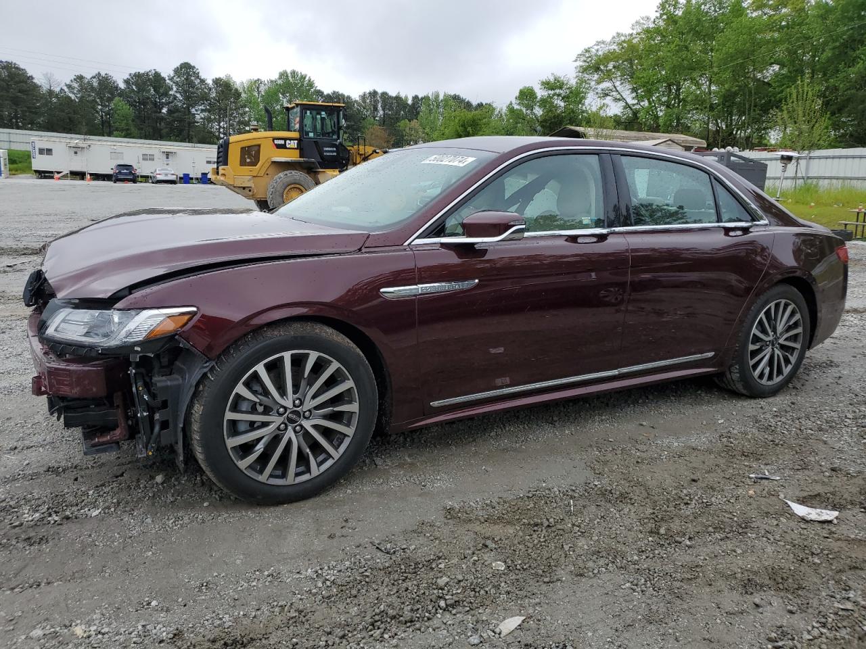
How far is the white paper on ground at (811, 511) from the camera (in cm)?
293.8
